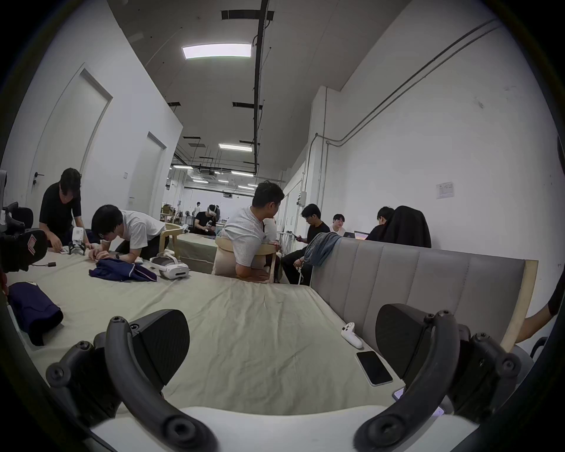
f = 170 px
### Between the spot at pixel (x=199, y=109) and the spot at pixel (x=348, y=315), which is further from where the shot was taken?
spot at pixel (x=199, y=109)

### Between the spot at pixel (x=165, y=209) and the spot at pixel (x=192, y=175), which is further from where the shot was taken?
spot at pixel (x=192, y=175)

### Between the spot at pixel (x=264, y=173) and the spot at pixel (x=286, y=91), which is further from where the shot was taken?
spot at pixel (x=264, y=173)

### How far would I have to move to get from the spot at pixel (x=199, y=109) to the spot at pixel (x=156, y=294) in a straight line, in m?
7.19

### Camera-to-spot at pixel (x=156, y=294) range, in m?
0.57

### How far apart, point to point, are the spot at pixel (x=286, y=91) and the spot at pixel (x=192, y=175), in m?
5.45

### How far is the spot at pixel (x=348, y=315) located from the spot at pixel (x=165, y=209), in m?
7.00

